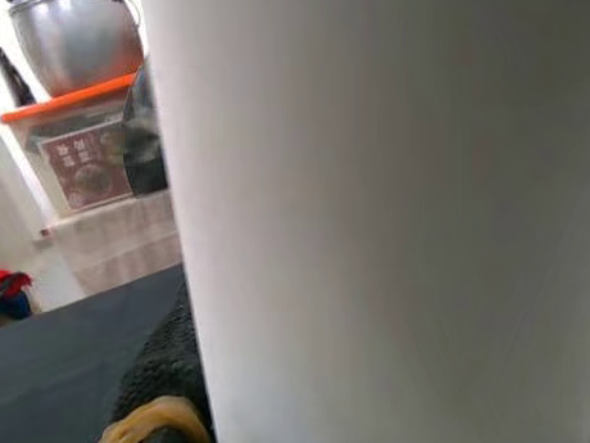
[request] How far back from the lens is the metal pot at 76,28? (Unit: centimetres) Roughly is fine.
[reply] 105 centimetres.
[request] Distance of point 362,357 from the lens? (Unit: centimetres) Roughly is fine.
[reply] 5 centimetres.
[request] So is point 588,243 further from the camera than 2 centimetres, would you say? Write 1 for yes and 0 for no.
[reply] 1
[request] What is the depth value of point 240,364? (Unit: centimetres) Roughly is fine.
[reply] 6 centimetres.
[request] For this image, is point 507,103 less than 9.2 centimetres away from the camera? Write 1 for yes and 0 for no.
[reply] 1
